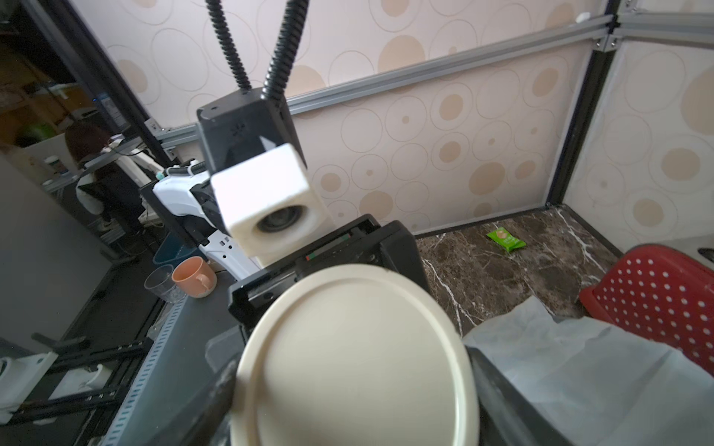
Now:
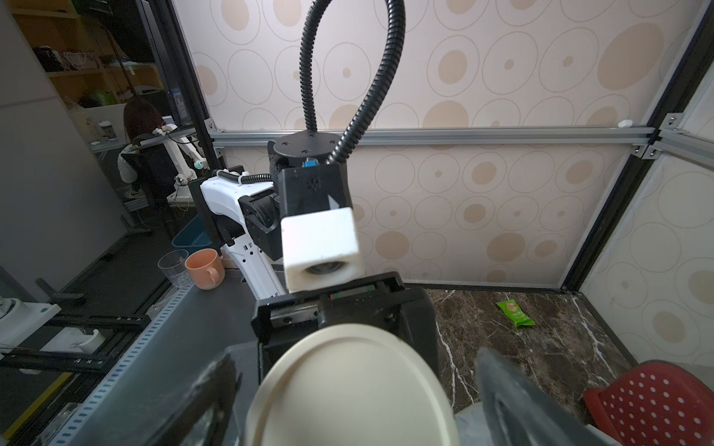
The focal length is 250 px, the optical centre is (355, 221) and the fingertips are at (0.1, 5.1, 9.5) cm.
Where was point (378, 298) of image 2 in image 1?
[355, 244]
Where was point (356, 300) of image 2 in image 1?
[334, 253]
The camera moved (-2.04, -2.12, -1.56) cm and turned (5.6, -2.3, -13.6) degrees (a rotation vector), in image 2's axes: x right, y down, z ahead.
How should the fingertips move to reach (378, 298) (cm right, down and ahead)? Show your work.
Match in image 1: (355, 244)
Lens distortion: small
With the camera's turn undone = (355, 244) rotated by (-5.6, 2.3, 13.6) degrees = (357, 269)
Disparity in y = 269 − 298 = -29 px
Pixels from centre = 269 − 221 = 48 px
Depth = (focal length × move down − pixels from centre × move ahead) ÷ disparity = (250 × (-2.12) − 48 × (-1.56)) ÷ (-29) = (-530 − (-74.88)) ÷ (-29) = -455.12 ÷ (-29) = 15.7 cm
Right of the camera ≈ 1.4 cm
Down from the camera ≈ 4.5 cm
From the fingertips = (right, down, depth) − fingertips = (1.4, 4.5, 15.7) − (0.1, 5.1, 9.5) = (1.3, -0.6, 6.2) cm
Between the fingers? no
